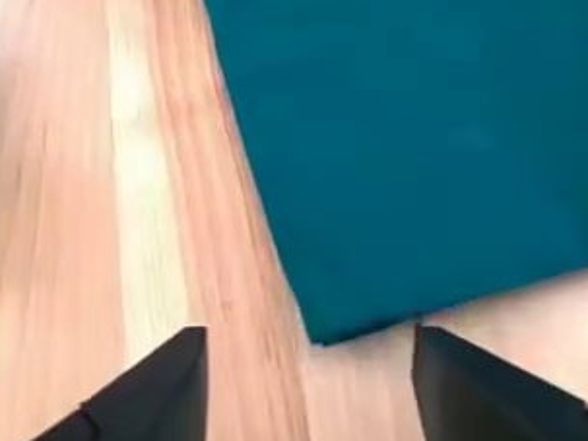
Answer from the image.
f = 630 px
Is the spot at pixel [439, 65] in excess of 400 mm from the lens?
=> nope
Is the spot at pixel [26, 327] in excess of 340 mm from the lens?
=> nope
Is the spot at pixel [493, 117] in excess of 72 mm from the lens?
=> yep
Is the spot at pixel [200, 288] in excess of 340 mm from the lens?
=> nope
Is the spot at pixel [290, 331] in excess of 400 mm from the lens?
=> nope
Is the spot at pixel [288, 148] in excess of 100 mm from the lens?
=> yep
